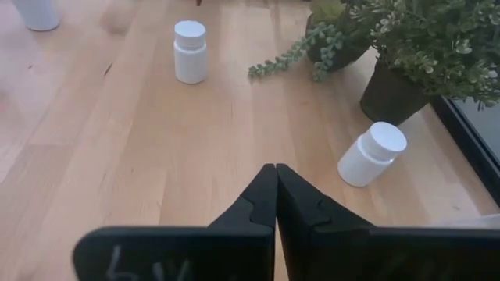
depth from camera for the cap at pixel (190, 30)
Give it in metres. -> About 0.295 metres
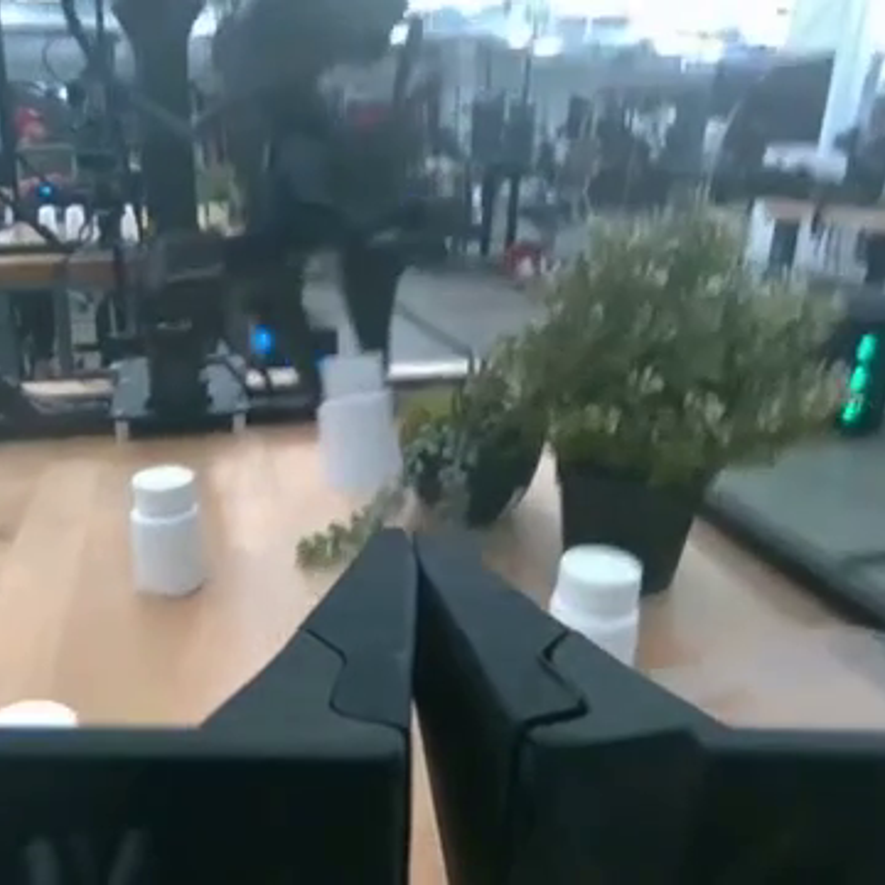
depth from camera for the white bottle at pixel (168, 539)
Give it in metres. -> About 0.461 metres
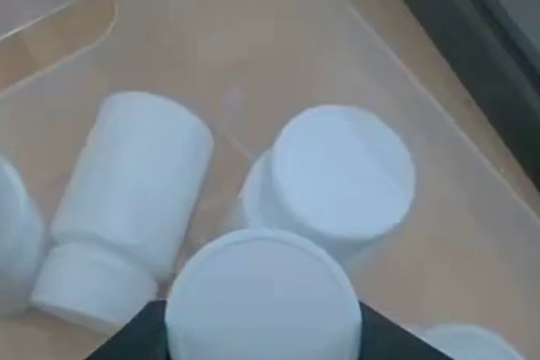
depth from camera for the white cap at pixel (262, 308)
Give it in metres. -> About 0.091 metres
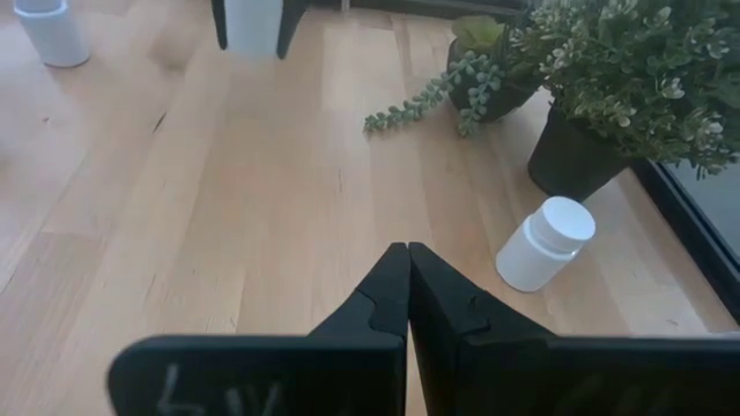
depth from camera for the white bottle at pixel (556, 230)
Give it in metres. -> About 0.238 metres
